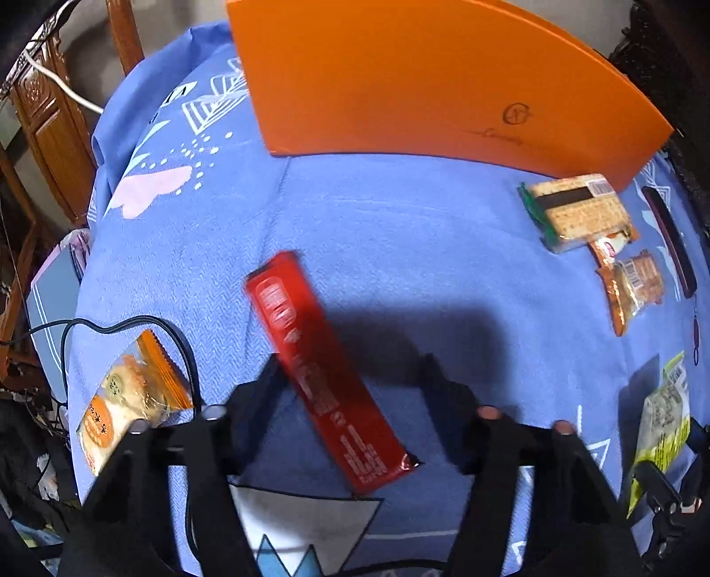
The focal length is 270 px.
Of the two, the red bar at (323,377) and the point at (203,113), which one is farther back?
the point at (203,113)
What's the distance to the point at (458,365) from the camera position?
12.3 cm
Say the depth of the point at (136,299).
13.4 cm
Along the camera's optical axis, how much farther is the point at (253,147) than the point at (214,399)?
5.7 cm
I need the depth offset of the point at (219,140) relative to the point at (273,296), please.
5.9 cm
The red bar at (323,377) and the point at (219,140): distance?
20.0 cm
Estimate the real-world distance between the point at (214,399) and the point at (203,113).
25.7 cm
